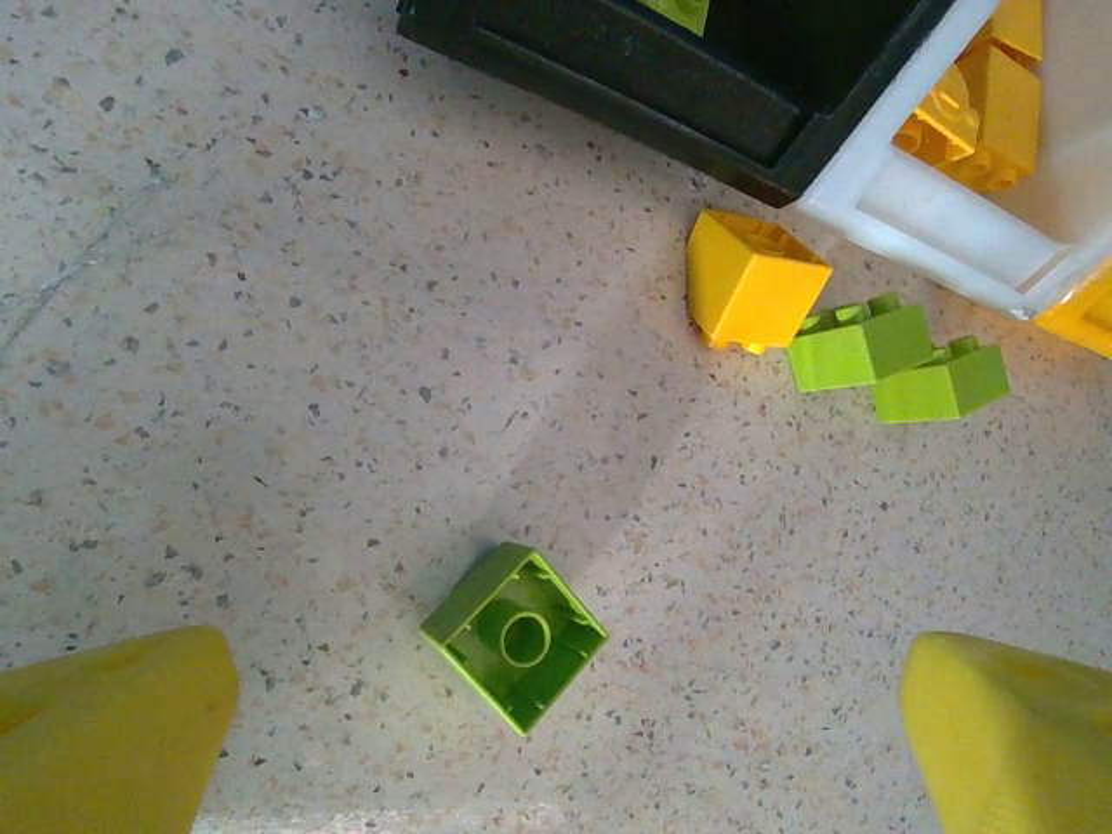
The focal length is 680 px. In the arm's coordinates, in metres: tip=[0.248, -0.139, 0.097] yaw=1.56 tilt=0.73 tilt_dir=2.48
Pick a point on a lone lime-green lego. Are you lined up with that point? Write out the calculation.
Lone lime-green lego: pixel (515, 636)
Where the gripper would land if lowered straight down: (400, 579)
Error right in the image ≈ 0.025 m
Error up in the image ≈ -0.014 m
Image right, in the arm's axes = (cos(yaw), sin(yaw)) = (cos(1.56), sin(1.56)) = (0.011, 1.000)
Image up, in the arm's axes = (-sin(yaw), cos(yaw)) = (-1.000, 0.011)
Move = error right * image right + error up * image up = 0.025 * (0.011, 1.000) + (-0.014) * (-1.000, 0.011) = (0.014, 0.025) m
New position = tip + move = (0.248, -0.139) + (0.014, 0.025) = (0.262, -0.114) m
Length of the move = sqrt(0.014^2 + 0.025^2) = 0.029 m
Lined up (within 0.02 m)? 0.029 >= 0.02, so no
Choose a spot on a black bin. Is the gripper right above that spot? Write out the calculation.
Black bin: pixel (591, 79)
Where the gripper would land if lowered straight down: (400, 579)
Error right in the image ≈ 0.035 m
Error up in the image ≈ 0.123 m
Image right, in the arm's axes = (cos(yaw), sin(yaw)) = (cos(1.56), sin(1.56)) = (0.011, 1.000)
Image up, in the arm's axes = (-sin(yaw), cos(yaw)) = (-1.000, 0.011)
Move = error right * image right + error up * image up = 0.035 * (0.011, 1.000) + 0.123 * (-1.000, 0.011) = (-0.123, 0.036) m
New position = tip + move = (0.248, -0.139) + (-0.123, 0.036) = (0.125, -0.103) m
Length of the move = sqrt((-0.123)^2 + 0.036^2) = 0.128 m
Lined up (within 0.02 m)? 0.128 >= 0.02, so no
